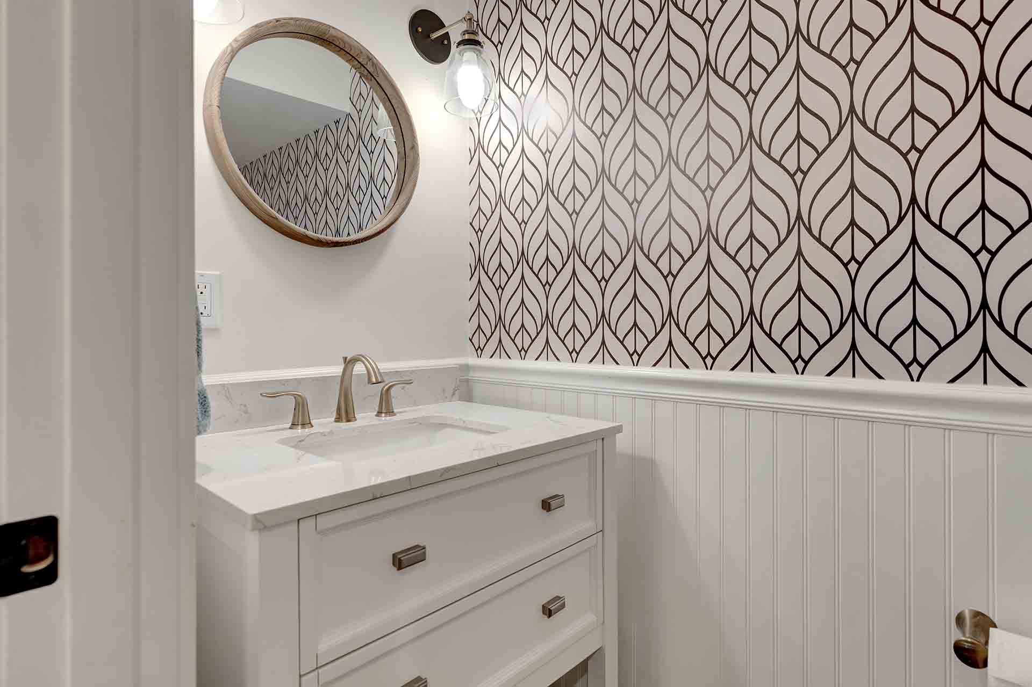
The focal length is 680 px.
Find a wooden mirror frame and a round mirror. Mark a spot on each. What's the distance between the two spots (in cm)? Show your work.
Wooden mirror frame: pixel (363, 70), depth ~ 167.0 cm
Round mirror: pixel (312, 133), depth ~ 159.5 cm
Gap across the image ~ 20.7 cm
Depth gap = 167.0 - 159.5 = 7.5 cm
Total distance = sqrt(gap across the image**2 + depth gap**2) = sqrt(20.7**2 + 7.5**2) = 22.0 cm
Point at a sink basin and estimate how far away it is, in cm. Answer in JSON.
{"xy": [388, 436], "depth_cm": 157.0}
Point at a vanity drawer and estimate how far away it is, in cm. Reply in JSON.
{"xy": [453, 539], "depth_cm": 118.0}
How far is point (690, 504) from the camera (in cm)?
150.4
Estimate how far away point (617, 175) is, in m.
1.605
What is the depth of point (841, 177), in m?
1.276
